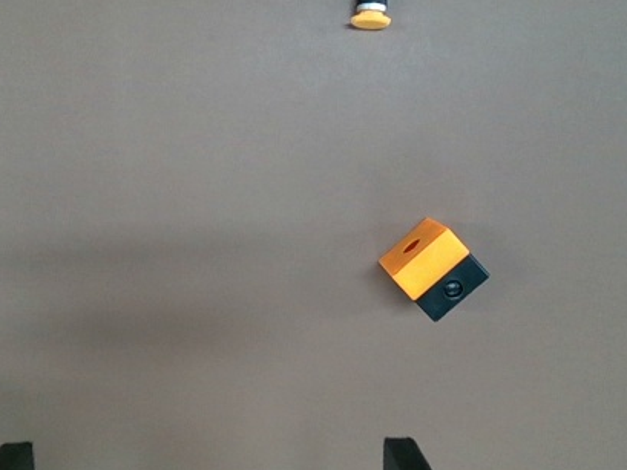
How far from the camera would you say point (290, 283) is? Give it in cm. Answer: 65.7cm
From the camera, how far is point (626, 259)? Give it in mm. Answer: 681mm
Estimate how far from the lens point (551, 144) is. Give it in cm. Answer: 65.1cm
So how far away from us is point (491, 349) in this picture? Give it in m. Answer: 0.689m
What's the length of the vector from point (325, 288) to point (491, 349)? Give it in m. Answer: 0.200m
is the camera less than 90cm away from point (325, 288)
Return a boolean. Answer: true
